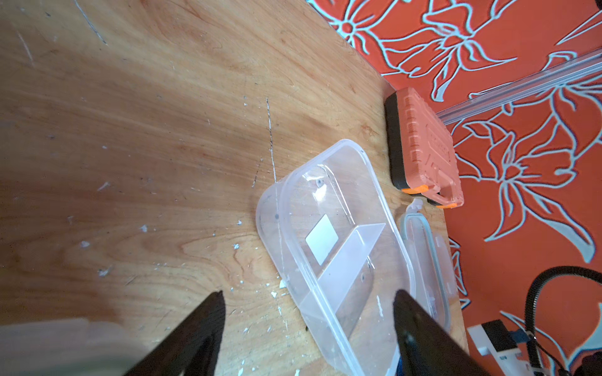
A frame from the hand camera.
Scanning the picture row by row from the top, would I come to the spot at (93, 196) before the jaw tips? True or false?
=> True
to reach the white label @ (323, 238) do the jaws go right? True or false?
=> True
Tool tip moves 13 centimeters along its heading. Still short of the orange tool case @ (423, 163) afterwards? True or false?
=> True
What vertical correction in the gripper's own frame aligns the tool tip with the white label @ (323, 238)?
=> 7.7 centimeters down
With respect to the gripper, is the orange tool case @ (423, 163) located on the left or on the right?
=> Right
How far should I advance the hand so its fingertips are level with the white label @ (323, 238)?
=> 12.8 centimeters
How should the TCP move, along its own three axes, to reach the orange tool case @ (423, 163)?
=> 20.8 centimeters right / 5.2 centimeters down / 28.1 centimeters forward
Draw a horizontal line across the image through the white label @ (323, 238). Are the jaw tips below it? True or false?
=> True
